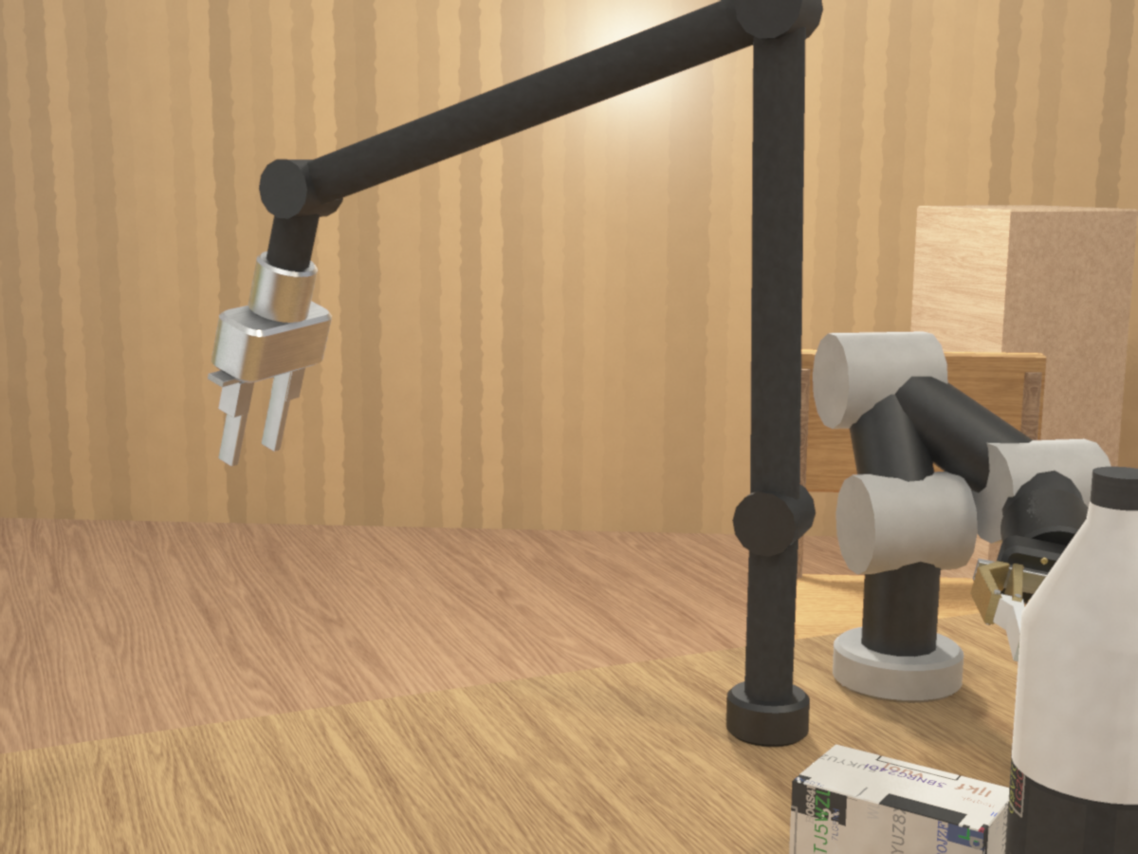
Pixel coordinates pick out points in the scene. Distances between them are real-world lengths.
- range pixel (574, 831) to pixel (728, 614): 2.70m.
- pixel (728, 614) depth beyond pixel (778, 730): 2.52m.
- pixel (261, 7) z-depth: 4.22m.
